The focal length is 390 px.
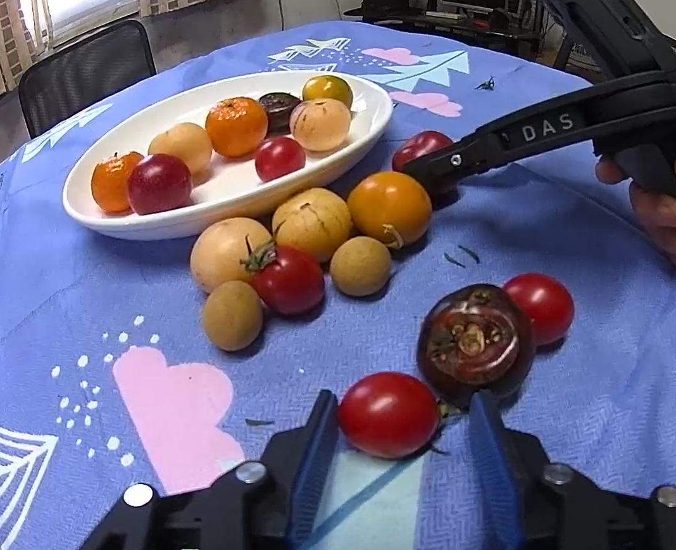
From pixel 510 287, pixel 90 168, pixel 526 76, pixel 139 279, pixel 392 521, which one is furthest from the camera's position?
pixel 526 76

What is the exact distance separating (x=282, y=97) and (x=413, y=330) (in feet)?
0.744

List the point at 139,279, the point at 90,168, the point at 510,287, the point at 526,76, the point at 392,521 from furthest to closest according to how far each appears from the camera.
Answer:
1. the point at 526,76
2. the point at 90,168
3. the point at 139,279
4. the point at 510,287
5. the point at 392,521

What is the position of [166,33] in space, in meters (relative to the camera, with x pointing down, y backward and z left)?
(-0.862, -1.109, 0.653)

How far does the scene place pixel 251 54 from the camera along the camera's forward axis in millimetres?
536

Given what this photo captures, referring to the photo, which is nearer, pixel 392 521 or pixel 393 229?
pixel 392 521

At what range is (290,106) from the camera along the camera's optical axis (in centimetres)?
28.5

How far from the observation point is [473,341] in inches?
4.57

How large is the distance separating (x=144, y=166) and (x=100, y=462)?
0.157 metres

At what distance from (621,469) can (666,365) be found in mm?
59

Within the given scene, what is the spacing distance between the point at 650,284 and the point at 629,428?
9.5cm

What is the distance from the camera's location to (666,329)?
134 mm

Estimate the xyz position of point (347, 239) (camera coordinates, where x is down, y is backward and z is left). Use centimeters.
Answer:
(-1.7, -18.9, -0.4)

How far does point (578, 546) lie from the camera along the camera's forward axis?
0.042m

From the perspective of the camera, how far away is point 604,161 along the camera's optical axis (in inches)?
6.08

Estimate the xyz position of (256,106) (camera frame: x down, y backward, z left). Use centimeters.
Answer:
(-12.1, -25.9, 6.2)

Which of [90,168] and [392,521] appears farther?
[90,168]

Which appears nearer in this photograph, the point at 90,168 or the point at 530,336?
the point at 530,336

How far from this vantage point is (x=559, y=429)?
0.374 ft

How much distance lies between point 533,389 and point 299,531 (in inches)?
4.17

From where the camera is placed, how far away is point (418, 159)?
7.75 inches

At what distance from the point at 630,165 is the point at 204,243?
0.668 feet

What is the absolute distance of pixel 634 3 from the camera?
3.72 inches
